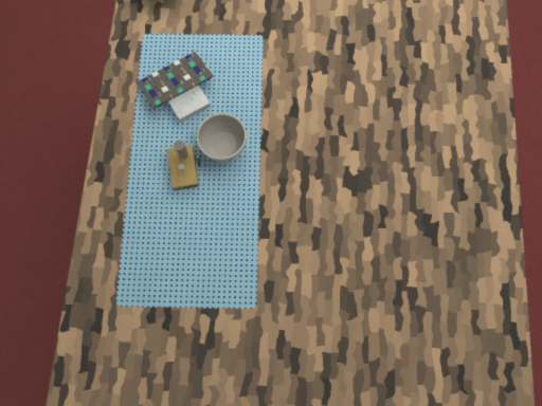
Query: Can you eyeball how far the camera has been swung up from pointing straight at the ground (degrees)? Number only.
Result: 16
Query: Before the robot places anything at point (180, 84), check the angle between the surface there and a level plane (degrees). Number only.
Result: 15
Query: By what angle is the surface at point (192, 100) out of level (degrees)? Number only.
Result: 0
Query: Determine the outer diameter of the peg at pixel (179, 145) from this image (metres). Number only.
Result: 0.023
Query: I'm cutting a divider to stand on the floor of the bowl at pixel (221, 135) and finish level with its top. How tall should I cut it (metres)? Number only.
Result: 0.043
